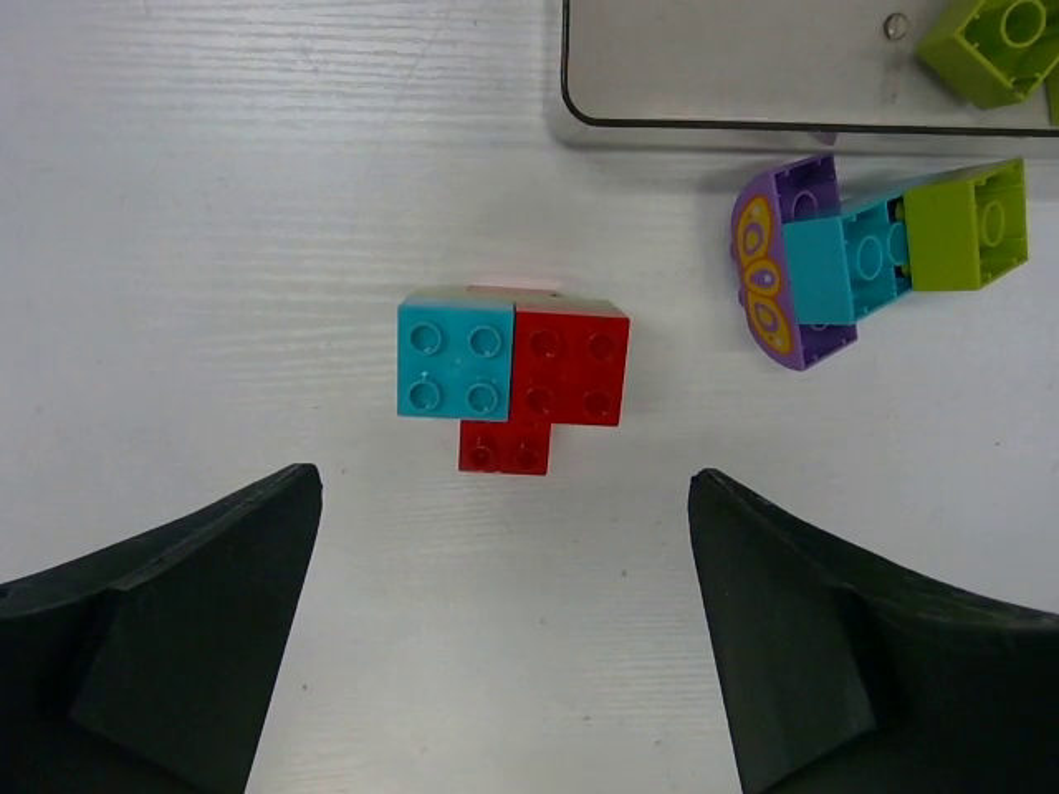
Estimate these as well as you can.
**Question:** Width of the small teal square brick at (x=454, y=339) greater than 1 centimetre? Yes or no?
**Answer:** Yes.

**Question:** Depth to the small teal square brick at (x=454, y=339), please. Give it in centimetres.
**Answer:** From where the picture was taken, the small teal square brick at (x=454, y=339) is about 17.6 centimetres away.

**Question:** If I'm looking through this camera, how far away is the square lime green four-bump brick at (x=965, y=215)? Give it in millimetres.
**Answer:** The camera sees the square lime green four-bump brick at (x=965, y=215) at a depth of 180 millimetres.

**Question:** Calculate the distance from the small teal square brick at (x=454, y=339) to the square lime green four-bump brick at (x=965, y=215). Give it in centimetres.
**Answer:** The real-world distance between the small teal square brick at (x=454, y=339) and the square lime green four-bump brick at (x=965, y=215) is approximately 14.8 centimetres.

